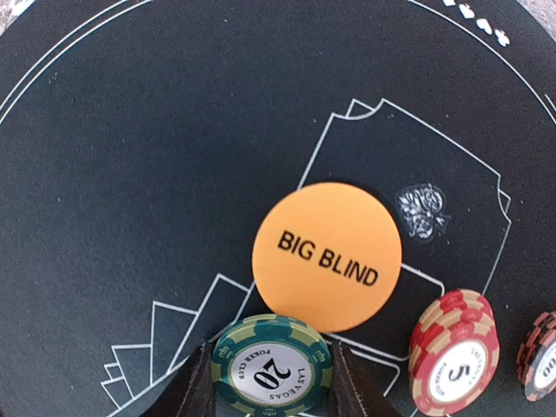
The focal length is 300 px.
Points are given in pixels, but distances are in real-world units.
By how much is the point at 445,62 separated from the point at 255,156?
0.281 ft

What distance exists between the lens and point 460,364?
82 millimetres

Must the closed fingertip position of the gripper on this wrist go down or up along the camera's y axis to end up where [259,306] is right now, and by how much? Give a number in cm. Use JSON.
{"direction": "up", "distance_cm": 2.0}

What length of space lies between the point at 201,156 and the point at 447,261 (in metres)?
0.095

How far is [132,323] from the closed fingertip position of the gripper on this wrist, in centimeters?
5.2

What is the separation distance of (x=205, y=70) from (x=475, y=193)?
110 millimetres

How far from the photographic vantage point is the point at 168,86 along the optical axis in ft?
0.313

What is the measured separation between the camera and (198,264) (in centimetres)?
9.5

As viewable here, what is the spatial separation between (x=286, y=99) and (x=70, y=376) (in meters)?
0.144

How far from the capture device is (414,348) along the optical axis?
9.0 cm

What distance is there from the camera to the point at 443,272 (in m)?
0.095

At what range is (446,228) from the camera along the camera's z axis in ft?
0.312

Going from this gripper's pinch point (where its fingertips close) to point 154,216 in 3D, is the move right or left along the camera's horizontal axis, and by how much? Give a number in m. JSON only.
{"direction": "left", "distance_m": 0.040}

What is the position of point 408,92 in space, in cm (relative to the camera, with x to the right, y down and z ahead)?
(5.1, -4.3, 9.5)

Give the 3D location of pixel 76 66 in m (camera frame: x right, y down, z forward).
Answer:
(-0.080, -0.059, 0.096)

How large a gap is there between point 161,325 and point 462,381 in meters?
0.114

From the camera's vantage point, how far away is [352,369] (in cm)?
7.5

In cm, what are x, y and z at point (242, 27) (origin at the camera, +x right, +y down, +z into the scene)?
(-1.0, -6.7, 9.5)

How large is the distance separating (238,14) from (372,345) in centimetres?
13.2

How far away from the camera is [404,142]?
0.312ft

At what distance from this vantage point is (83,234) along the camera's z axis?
0.096 meters

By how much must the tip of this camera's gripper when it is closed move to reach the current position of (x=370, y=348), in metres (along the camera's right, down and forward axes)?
(0.036, -0.002, 0.002)
